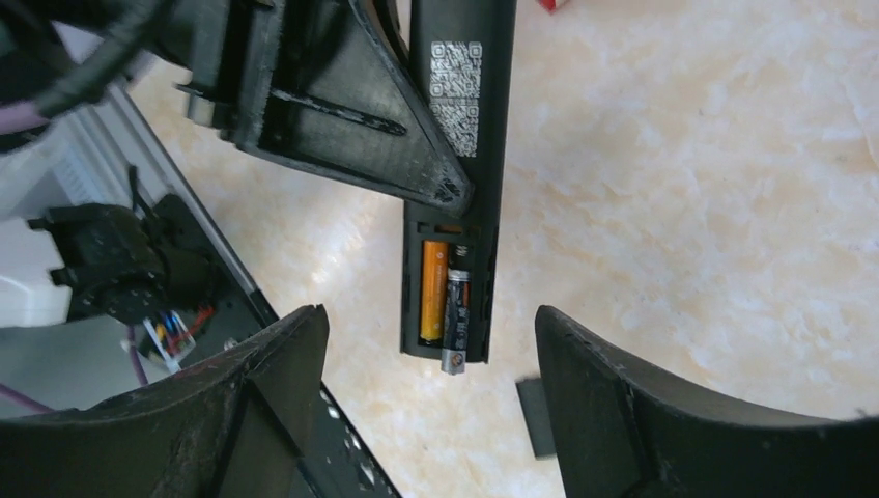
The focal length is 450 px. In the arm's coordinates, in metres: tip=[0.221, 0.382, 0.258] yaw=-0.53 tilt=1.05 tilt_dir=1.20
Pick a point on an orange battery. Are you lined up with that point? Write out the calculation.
Orange battery: at (434, 274)
Spot straight below the gripper: (452, 315)
Error right in the picture: about -0.006 m
Error up in the picture: about 0.016 m
Picture right, in the arm's axes = (cos(yaw), sin(yaw)) = (cos(-0.53), sin(-0.53)) = (0.863, -0.506)
Picture up, in the arm's axes = (-sin(yaw), cos(yaw)) = (0.506, 0.863)
Move = error right * picture right + error up * picture up = -0.006 * (0.863, -0.506) + 0.016 * (0.506, 0.863) = (0.003, 0.017) m
Target = tip + move = (0.221, 0.382) + (0.003, 0.017) = (0.224, 0.399) m
Length of the move = sqrt(0.003^2 + 0.017^2) = 0.017 m
Lined up (within 0.02 m)? 0.017 < 0.02, so yes
